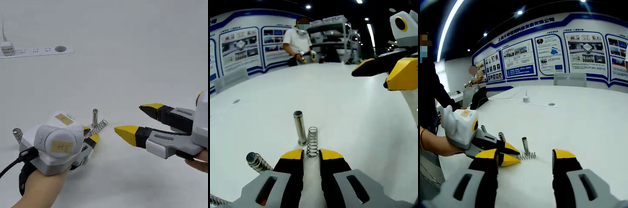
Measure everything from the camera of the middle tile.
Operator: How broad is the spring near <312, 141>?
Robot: about 1.8cm
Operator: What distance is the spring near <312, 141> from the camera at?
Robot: about 13.8cm
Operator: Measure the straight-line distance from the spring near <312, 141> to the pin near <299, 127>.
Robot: about 3.8cm
